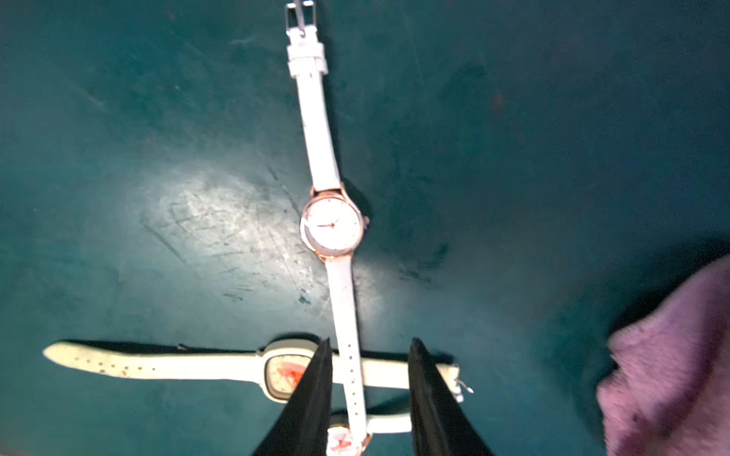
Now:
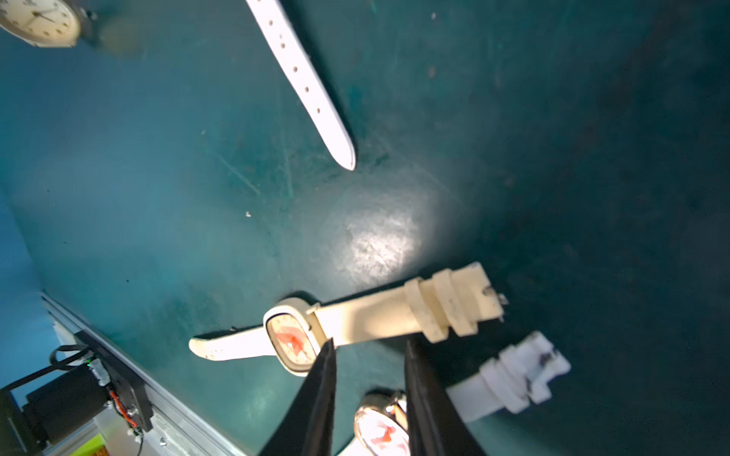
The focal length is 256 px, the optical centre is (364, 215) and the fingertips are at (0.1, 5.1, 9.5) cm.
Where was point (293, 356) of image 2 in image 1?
[285, 387]
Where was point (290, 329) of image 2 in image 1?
[292, 365]
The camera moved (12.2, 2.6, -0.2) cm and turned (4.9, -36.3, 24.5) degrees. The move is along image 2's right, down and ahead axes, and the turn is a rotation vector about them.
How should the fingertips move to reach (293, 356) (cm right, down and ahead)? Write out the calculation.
Match in image 1: (285, 387)
Lens distortion: small
With the camera's turn undone = (285, 387) rotated by (-4.9, 36.3, -24.5) degrees = (550, 425)
Shift in x = 550 - 293 = 257 px
Pixels from centre = 550 - 364 = 186 px
Depth = (focal length × move right - pixels from centre × move ahead) / shift = (256 × 12.2 - 186 × (-0.2)) / 257 = (3123.2 - (-37.2)) / 257 = 3160.4 / 257 = 12.3 cm
Right of the camera ≈ -3.4 cm
Down from the camera ≈ 6.4 cm
Offset = (right, down, depth) - fingertips = (-3.4, 6.4, 12.3) - (0.1, 5.1, 9.5) = (-3.5, 1.3, 2.8) cm
Would the fingertips close on that exact spot? no
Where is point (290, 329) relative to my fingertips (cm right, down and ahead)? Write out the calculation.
Match in image 1: (292, 365)
Lens distortion: small
With the camera's turn undone = (292, 365) rotated by (-4.9, 36.3, -24.5) degrees = (546, 397)
Shift in x = 546 - 290 = 256 px
Pixels from centre = 546 - 364 = 182 px
Depth = (focal length × move right - pixels from centre × move ahead) / shift = (256 × 12.2 - 182 × (-0.2)) / 256 = (3123.2 - (-36.4)) / 256 = 3159.6 / 256 = 12.3 cm
Right of the camera ≈ -3.6 cm
Down from the camera ≈ 5.1 cm
Offset = (right, down, depth) - fingertips = (-3.6, 5.1, 12.3) - (0.1, 5.1, 9.5) = (-3.7, 0.0, 2.8) cm
Would the fingertips close on that exact spot? no
